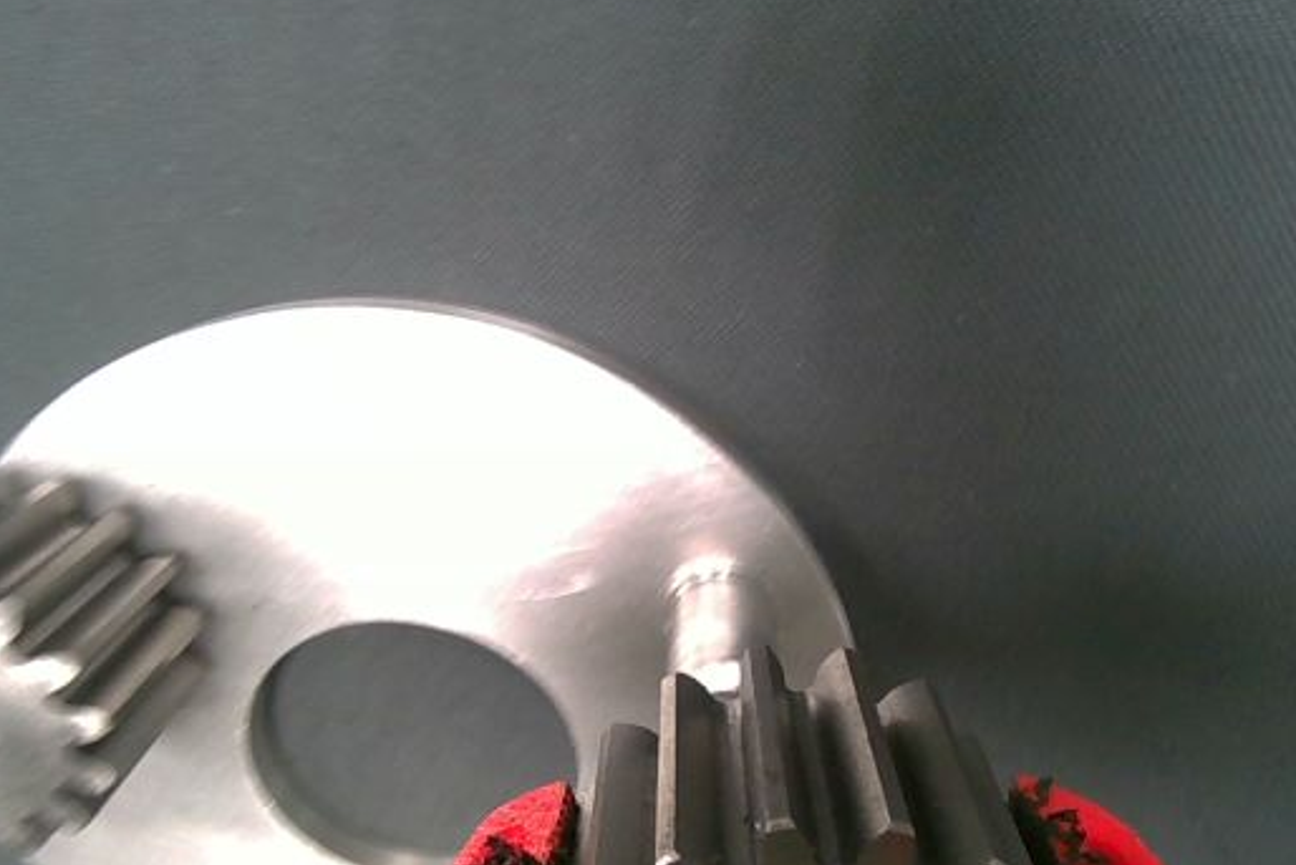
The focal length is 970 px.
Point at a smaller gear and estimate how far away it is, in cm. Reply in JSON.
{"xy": [44, 659], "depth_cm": 10.9}
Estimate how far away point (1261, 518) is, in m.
0.14
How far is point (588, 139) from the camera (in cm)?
11.8
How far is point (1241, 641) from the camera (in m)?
0.15
